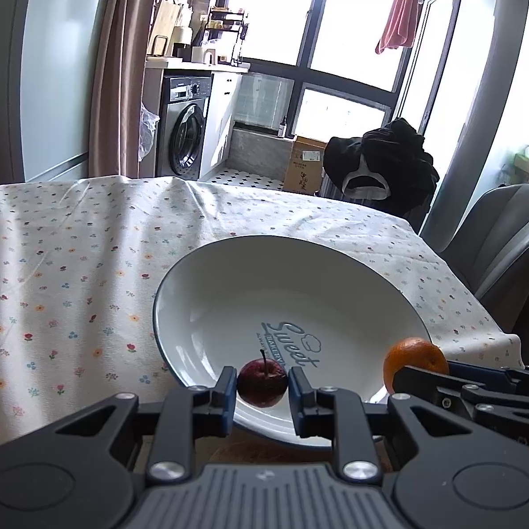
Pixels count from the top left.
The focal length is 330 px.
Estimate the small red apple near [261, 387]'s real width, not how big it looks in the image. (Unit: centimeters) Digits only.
2.2
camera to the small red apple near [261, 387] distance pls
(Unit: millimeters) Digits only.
135
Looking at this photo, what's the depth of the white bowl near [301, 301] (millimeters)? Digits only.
288
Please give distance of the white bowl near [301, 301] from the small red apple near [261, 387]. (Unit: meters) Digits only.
0.161
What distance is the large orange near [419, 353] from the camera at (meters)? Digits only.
0.170
